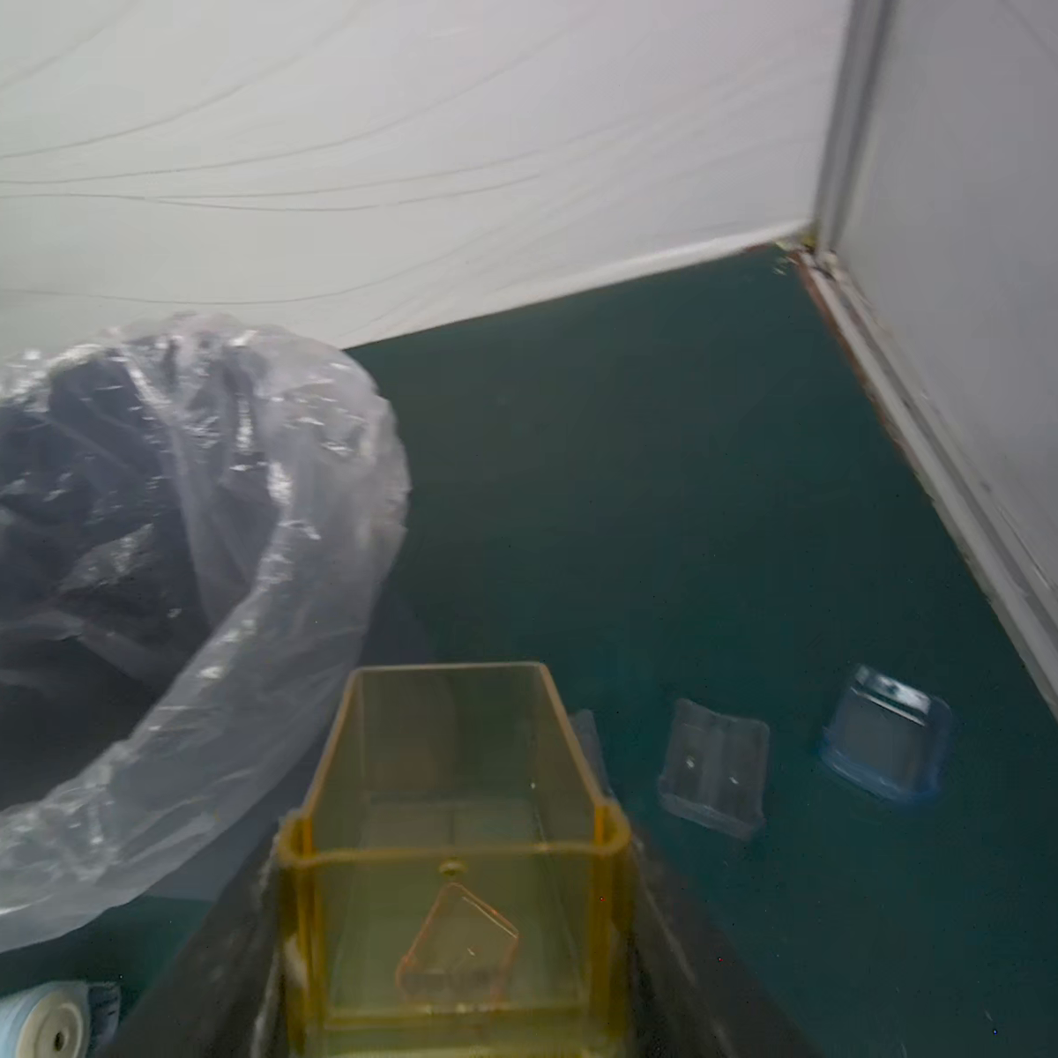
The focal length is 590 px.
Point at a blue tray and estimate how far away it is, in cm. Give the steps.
Position in the image: (886, 734)
Edge pixels: (867, 790), (915, 688)
Apparent size = √((915 − 867)² + (790 − 688)²) = 113 px
Actual size ≈ 7.0 cm
Distance from the camera = focal length × actual size / apparent size = 590 × 7.0 / 113 = 36.5 cm
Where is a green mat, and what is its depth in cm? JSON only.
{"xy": [770, 459], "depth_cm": 50.1}
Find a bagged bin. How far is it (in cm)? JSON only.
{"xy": [40, 595], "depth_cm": 31.1}
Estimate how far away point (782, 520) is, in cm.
46.9
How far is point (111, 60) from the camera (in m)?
0.496
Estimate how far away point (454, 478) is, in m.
0.582
